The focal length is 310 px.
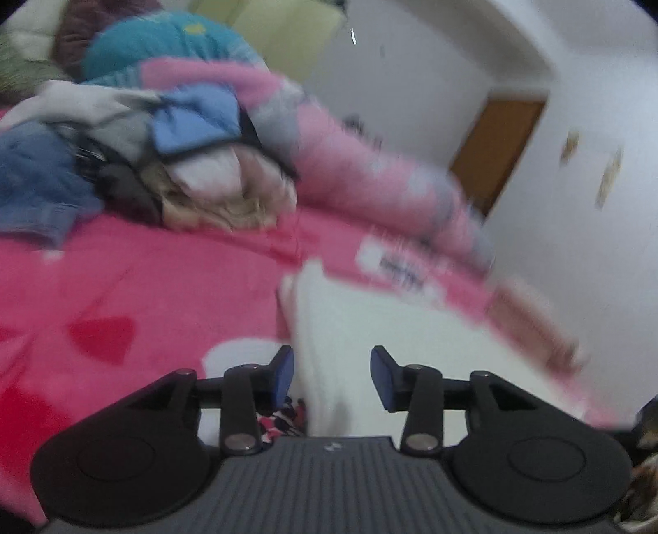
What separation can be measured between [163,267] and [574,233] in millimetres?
1939

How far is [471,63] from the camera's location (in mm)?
2143

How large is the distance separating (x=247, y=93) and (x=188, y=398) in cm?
62.0

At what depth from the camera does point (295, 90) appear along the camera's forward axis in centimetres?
58.8

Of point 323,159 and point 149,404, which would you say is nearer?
point 149,404

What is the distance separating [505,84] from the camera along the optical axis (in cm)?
211.4

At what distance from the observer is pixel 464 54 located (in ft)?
6.868

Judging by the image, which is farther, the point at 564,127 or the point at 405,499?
the point at 564,127

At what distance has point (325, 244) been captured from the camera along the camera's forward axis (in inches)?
19.76

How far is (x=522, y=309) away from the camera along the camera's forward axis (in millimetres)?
665

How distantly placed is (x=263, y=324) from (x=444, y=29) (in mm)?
3080

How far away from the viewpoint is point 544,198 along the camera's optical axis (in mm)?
1619

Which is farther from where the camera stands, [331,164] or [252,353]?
[331,164]

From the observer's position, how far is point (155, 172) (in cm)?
30.5

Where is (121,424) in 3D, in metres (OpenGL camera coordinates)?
(-0.052, -0.036, -0.057)

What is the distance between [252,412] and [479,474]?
0.057m

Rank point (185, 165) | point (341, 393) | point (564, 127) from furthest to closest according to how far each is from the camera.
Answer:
1. point (564, 127)
2. point (185, 165)
3. point (341, 393)

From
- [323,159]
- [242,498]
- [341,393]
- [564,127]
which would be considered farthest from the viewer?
[564,127]

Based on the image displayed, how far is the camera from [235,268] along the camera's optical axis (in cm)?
29.1

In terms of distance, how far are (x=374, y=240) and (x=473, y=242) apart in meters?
0.561

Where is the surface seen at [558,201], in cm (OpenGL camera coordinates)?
(143.5, 50.5, -150.6)

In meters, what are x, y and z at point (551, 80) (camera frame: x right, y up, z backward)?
(1.783, 1.629, -1.592)

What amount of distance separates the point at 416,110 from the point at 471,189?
868 millimetres
